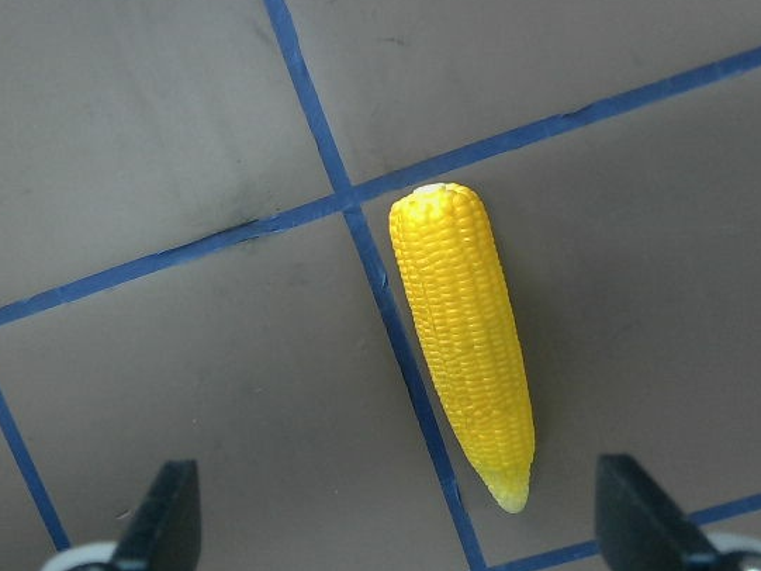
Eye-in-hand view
1. Does the corn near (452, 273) appear on the left or right relative to the tool tip?
right
2. Along the gripper's pointing direction, would the corn lie beyond a 300mm advance?
no
3. by how far is the corn above or below the gripper axis in the wrist cam image
[millimeters]
25mm up
